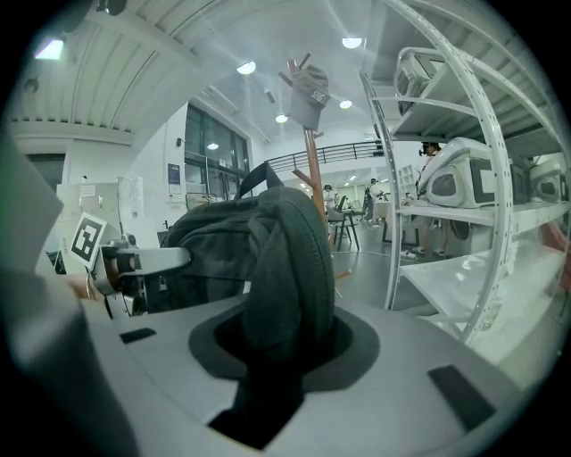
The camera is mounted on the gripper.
**Question:** the camera and the bag located at column 277, row 260 less than 10 centimetres apart? (yes/no)
**Answer:** Yes.

**Question:** the camera and the coat rack located at column 312, row 170 less than 20 centimetres apart? (yes/no)
**Answer:** No.

**Question:** the camera and the surface at column 221, row 196 less than 900 centimetres apart? (yes/no)
**Answer:** Yes.

